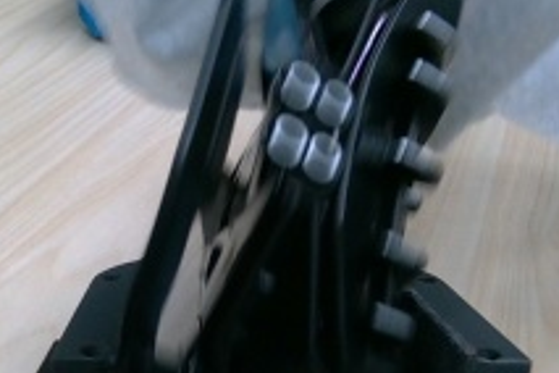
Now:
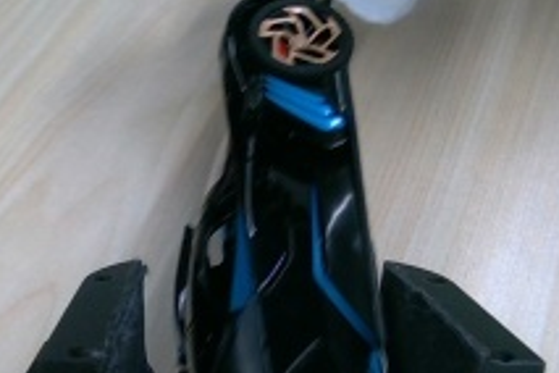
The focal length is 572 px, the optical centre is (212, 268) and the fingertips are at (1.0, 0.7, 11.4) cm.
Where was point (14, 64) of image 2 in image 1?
[42, 164]
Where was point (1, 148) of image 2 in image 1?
[24, 222]
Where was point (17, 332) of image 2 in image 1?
[20, 357]
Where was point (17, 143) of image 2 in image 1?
[37, 220]
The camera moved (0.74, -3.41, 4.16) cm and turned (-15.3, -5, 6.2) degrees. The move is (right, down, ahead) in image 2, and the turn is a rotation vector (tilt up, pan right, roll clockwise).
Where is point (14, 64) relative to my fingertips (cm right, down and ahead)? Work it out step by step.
In image 1: (42, 164)
Lens distortion: small
Without the rotation = (42, 164) rotated by (15.3, 5, -6.2) degrees = (64, 17)
Shift in x = 64 − 14 = 50 px
Pixels from centre = 64 − 212 = -148 px
Depth = (focal length × move right − pixels from centre × move ahead) / shift = (572 × 0.74 − (-148) × 4.16) / 50 = (423.28 − (-615.68)) / 50 = 1038.96 / 50 = 20.8 cm
Right of the camera = (x − centre x) × depth / focal length = (14 − 212) × 20.8 / 572 = -7.2 cm
Down from the camera = (y − centre y) × depth / focal length = (64 − 268) × 20.8 / 572 = -7.4 cm
From the fingertips = (right, down, depth) − fingertips = (-7.2, -7.4, 20.8) − (1.0, 0.7, 11.4) = (-8.2, -8.1, 9.4) cm
If I closed now, would that point be between the fingertips? no
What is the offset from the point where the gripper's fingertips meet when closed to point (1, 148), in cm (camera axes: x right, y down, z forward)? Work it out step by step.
In image 1: (24, 222)
Lens distortion: small
Without the rotation = (24, 222) rotated by (15.3, 5, -6.2) degrees = (57, 84)
Shift in y = 84 − 148 = -64 px
Pixels from centre = 84 − 268 = -184 px
Depth = (focal length × move down − pixels from centre × move ahead) / shift = (572 × (-3.41) − (-184) × 4.16) / (-64) = (-1950.52 − (-765.44)) / (-64) = -1185.08 / (-64) = 18.5 cm
Right of the camera = (x − centre x) × depth / focal length = (1 − 212) × 18.5 / 572 = -6.8 cm
Down from the camera = (y − centre y) × depth / focal length = (148 − 268) × 18.5 / 572 = -3.9 cm
From the fingertips = (right, down, depth) − fingertips = (-6.8, -3.9, 18.5) − (1.0, 0.7, 11.4) = (-7.8, -4.6, 7.1) cm
If I closed now, would that point be between the fingertips? no
